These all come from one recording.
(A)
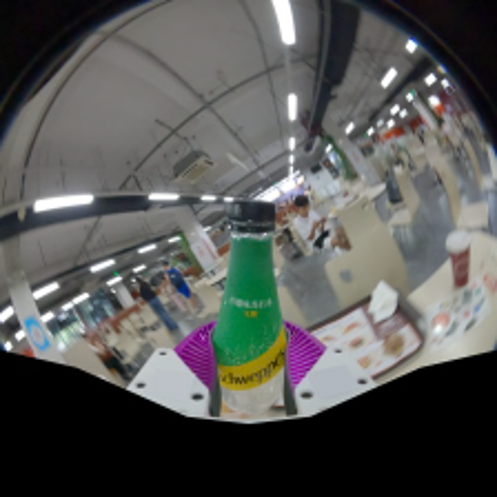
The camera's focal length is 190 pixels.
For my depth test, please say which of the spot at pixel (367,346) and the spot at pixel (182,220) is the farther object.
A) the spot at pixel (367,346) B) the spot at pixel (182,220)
B)

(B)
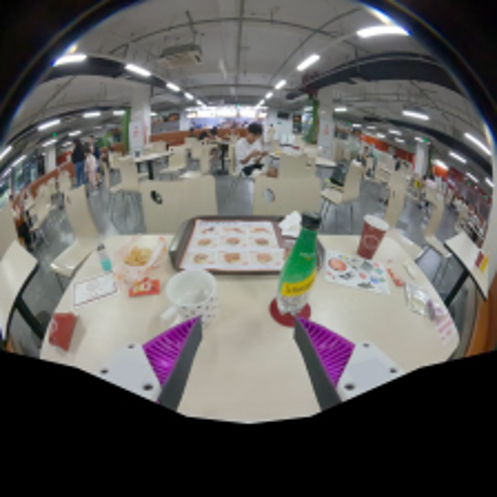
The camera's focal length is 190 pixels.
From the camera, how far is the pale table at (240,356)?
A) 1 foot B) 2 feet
A)

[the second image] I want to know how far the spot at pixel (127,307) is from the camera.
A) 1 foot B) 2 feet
A)

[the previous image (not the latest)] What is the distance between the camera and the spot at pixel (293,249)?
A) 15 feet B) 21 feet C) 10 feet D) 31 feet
A)

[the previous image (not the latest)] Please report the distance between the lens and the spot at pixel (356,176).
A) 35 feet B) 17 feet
B)

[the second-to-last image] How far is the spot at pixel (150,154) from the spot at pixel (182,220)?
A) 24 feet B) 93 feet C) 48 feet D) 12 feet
D)

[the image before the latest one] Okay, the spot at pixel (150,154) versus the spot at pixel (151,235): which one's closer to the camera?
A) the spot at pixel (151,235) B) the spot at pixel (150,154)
B)

